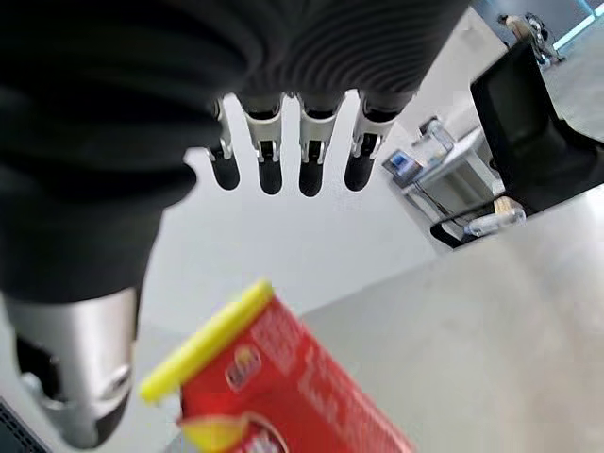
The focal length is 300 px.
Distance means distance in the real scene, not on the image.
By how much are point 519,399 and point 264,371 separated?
9.28 inches

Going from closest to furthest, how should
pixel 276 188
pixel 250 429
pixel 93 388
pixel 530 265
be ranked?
pixel 93 388 → pixel 250 429 → pixel 276 188 → pixel 530 265

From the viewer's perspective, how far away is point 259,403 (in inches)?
4.52

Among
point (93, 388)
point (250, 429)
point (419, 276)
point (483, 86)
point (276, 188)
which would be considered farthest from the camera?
point (483, 86)

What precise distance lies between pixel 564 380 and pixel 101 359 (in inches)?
11.81

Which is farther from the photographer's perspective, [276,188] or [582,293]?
[582,293]

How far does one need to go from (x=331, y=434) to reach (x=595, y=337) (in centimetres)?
24.6

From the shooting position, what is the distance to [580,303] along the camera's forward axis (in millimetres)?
258

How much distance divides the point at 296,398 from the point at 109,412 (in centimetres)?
6.7

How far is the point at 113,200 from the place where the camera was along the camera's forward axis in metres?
0.049

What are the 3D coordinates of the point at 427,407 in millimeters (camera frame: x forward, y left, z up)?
(293, -136, -163)

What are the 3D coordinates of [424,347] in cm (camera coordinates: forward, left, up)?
(36.7, -16.8, -13.1)

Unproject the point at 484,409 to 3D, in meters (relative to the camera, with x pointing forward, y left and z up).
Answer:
(0.248, -0.164, -0.140)

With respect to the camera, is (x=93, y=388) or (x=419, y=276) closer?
(x=93, y=388)

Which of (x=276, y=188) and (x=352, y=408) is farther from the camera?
(x=276, y=188)

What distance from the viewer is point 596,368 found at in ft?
0.680

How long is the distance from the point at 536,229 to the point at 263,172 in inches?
15.45

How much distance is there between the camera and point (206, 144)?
0.196 feet

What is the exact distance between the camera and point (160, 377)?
11.7 centimetres

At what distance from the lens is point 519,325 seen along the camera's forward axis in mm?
290

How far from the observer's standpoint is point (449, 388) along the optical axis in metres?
0.292

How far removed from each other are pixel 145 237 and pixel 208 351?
0.241 feet

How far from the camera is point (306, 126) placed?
15.1 centimetres
